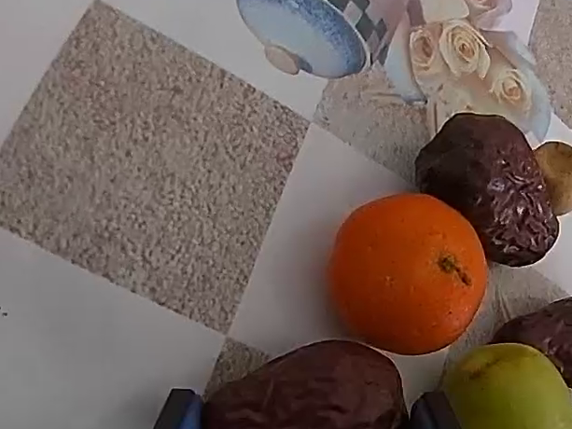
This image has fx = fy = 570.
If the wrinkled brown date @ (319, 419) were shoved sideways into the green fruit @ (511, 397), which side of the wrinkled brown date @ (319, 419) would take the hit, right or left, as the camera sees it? right
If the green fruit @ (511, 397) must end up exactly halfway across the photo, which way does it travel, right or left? left
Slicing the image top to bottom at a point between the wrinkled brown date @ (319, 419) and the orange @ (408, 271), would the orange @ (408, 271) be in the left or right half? right
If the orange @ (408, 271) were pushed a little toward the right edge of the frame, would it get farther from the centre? yes
